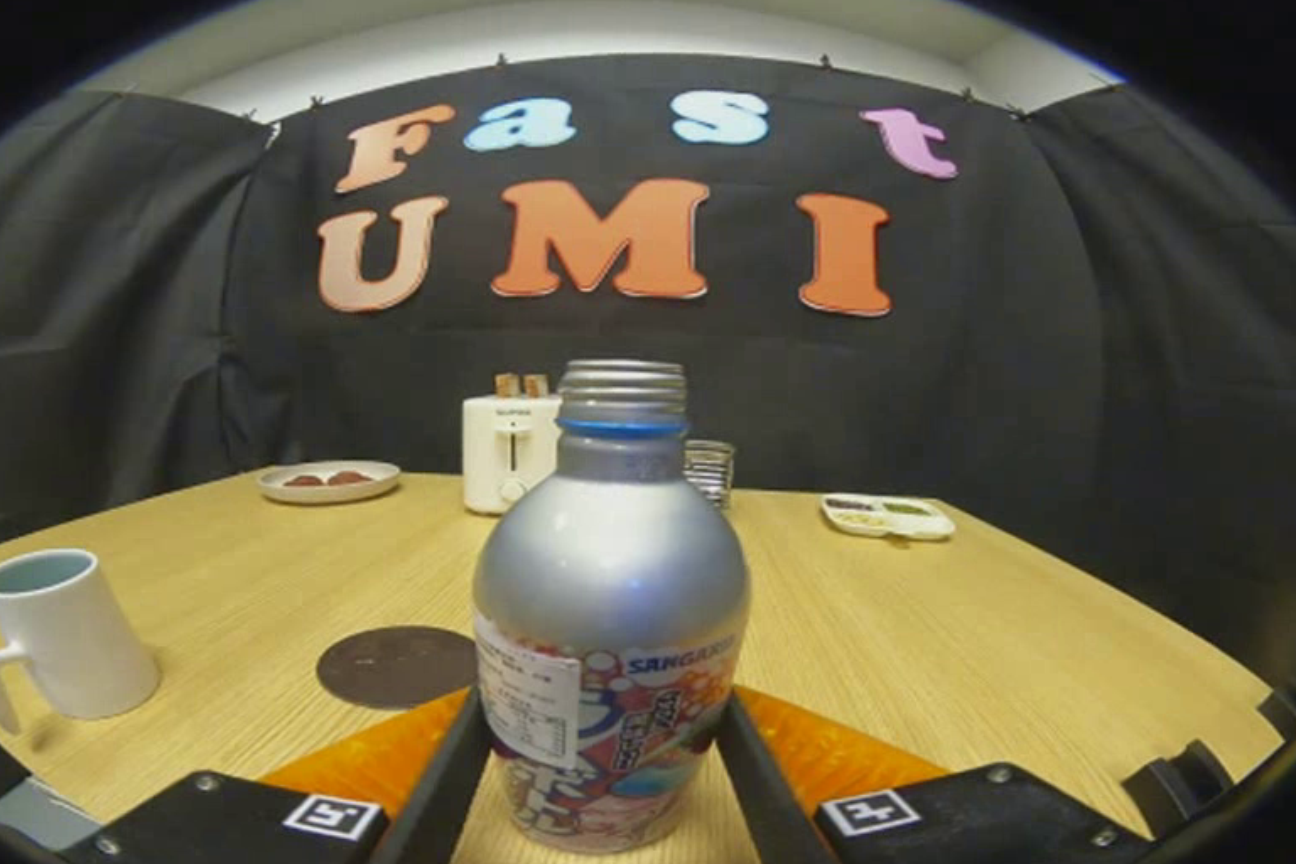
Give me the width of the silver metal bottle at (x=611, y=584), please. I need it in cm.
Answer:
6.3 centimeters
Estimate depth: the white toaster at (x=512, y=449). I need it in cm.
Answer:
69.3 centimeters
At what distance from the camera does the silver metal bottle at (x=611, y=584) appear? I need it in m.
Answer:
0.107 meters
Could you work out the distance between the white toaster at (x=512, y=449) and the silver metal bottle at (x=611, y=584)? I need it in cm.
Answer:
60.1 centimeters
